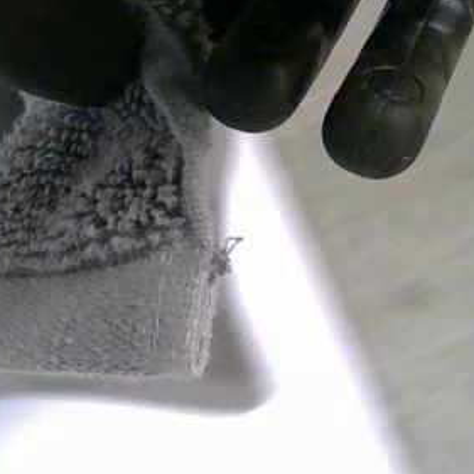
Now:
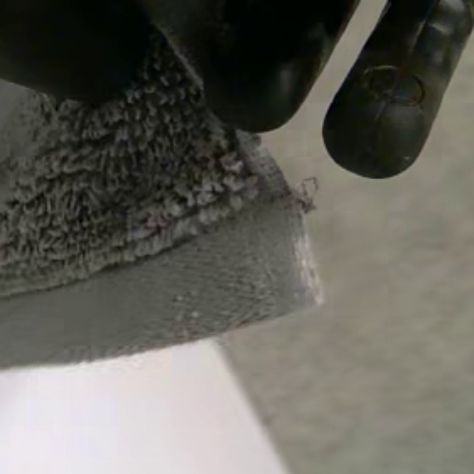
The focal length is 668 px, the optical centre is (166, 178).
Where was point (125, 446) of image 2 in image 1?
out of view
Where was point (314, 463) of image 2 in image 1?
out of view
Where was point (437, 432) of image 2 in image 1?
out of view
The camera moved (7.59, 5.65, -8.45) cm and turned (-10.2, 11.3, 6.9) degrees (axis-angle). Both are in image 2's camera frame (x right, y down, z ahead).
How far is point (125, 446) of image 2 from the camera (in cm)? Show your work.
Match in image 1: out of view, so can't triangulate
Depth by eye ~ 48.5 cm
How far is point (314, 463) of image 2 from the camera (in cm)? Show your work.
Match in image 1: out of view, so can't triangulate
Depth by eye ~ 69.8 cm
